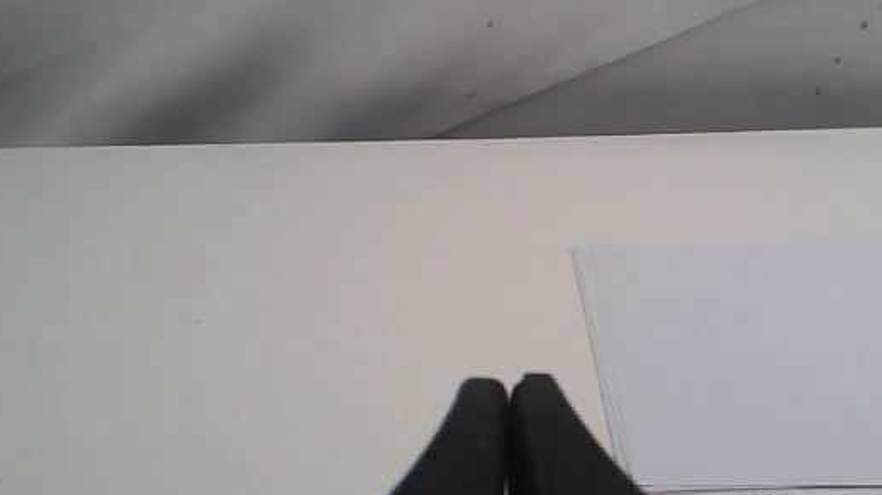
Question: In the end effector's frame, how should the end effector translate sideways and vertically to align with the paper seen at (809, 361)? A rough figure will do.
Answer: right 16 cm; down 14 cm

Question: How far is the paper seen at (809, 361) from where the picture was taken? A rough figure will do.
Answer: 45 cm

